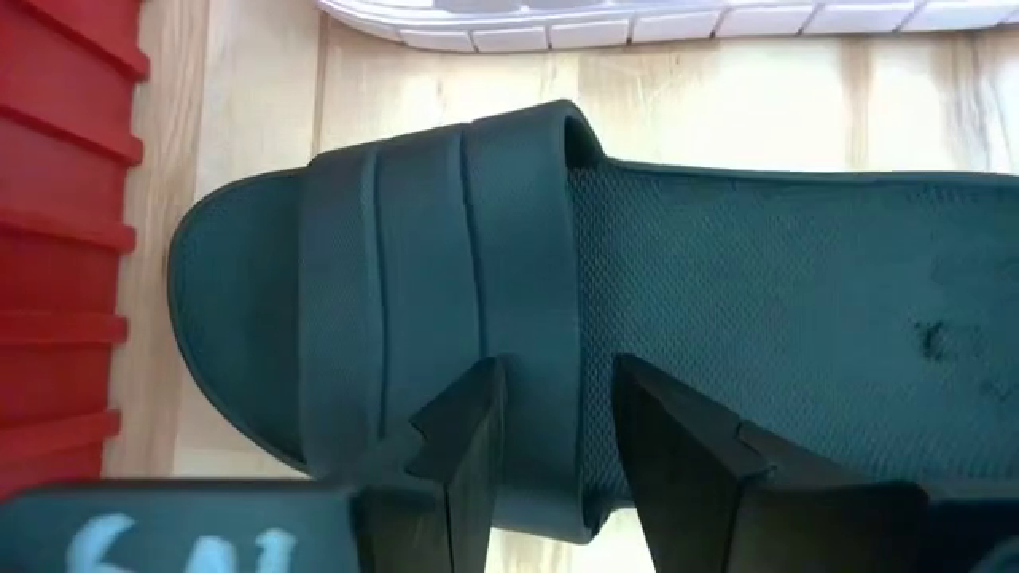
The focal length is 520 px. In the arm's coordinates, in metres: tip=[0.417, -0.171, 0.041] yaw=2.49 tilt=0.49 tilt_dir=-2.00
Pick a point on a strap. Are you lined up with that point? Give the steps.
Strap: pixel (548, 319)
Where the gripper would land: (561, 381)
Error right in the picture ≈ -0.003 m
Error up in the picture ≈ 0.013 m
Picture right, in the arm's axes = (cos(yaw), sin(yaw)) = (cos(2.49), sin(2.49)) = (-0.795, 0.606)
Picture up, in the arm's axes = (-sin(yaw), cos(yaw)) = (-0.606, -0.795)
Move = error right · picture right + error up · picture up = -0.003 · (-0.795, 0.606) + 0.013 · (-0.606, -0.795) = (-0.005, -0.012) m
Goal = tip + move = (0.417, -0.171) + (-0.005, -0.012) = (0.412, -0.183) m
Length of the move = √((-0.005)² + (-0.012)²) = 0.013 m
Lined up (within 0.02 m)? 0.013 < 0.02, so yes
